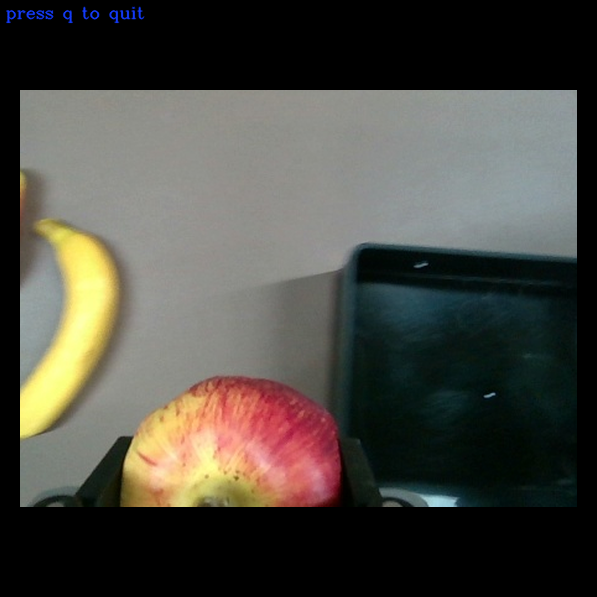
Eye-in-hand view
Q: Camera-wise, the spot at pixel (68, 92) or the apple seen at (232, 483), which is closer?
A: The apple seen at (232, 483).
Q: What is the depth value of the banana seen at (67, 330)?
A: 38.1 centimetres.
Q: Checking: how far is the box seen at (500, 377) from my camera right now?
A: 45.3 centimetres.
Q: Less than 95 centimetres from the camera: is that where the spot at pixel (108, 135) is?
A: Yes.
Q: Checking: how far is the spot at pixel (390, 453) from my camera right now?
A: 44.1 centimetres.
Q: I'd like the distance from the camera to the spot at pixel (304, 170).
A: 44.1 centimetres.
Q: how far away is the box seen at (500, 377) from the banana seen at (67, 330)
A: 38.3 centimetres.
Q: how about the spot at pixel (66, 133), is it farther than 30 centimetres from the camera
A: Yes.
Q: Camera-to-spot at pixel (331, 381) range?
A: 43.9 centimetres.
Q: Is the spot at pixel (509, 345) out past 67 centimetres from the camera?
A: No.
